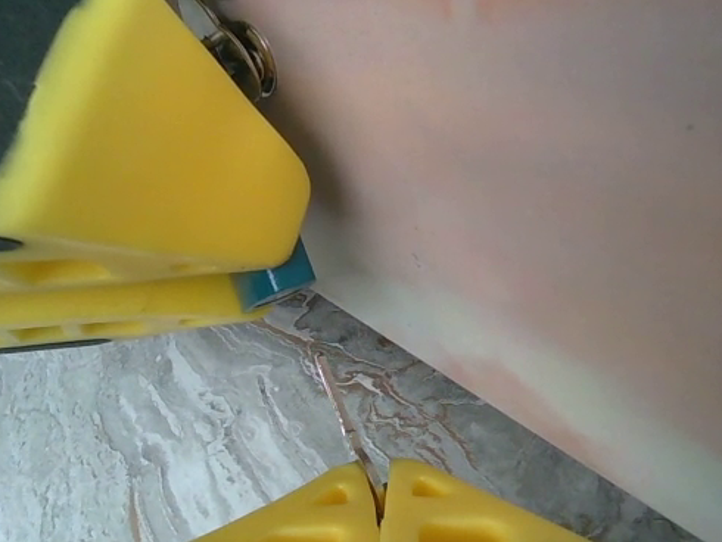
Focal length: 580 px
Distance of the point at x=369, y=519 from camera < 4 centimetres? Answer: nope
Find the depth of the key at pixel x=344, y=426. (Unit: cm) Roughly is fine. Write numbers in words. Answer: eighteen centimetres
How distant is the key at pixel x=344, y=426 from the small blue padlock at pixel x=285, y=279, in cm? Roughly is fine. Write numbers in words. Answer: eleven centimetres
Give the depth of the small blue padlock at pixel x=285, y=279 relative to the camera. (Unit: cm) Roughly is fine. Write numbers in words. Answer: nine centimetres
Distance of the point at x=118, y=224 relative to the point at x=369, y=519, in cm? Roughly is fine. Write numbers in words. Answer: five centimetres
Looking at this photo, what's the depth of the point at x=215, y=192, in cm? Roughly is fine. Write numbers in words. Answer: seven centimetres
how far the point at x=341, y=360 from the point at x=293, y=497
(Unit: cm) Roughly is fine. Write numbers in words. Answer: twelve centimetres
